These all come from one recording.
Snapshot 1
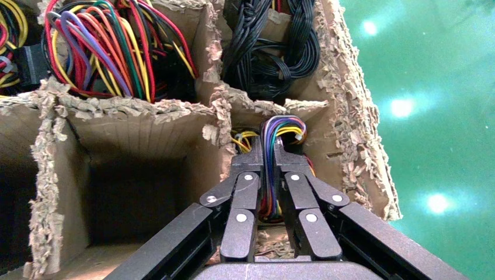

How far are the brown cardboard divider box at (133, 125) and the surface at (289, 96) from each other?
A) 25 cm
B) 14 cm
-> B
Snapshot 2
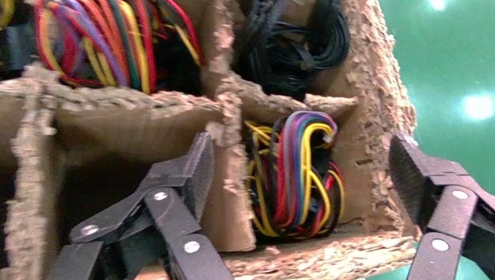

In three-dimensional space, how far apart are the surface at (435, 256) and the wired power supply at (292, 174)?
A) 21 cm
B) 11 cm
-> B
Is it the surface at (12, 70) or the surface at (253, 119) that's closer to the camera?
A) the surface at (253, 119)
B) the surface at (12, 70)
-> B
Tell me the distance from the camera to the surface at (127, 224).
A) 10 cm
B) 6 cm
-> A
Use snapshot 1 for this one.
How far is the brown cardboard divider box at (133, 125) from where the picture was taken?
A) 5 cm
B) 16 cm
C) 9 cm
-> B
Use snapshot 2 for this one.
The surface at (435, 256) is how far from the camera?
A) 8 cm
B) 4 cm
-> A
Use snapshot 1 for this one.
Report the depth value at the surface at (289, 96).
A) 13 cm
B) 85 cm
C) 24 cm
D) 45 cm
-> C
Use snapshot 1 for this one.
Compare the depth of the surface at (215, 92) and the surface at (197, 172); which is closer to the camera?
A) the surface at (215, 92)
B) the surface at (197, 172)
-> A
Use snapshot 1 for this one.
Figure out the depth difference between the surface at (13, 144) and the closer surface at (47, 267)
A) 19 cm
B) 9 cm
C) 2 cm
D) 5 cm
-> D
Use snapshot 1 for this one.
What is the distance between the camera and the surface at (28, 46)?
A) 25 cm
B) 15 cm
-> B
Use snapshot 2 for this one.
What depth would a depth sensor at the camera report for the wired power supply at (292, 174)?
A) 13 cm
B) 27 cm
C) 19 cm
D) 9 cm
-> C
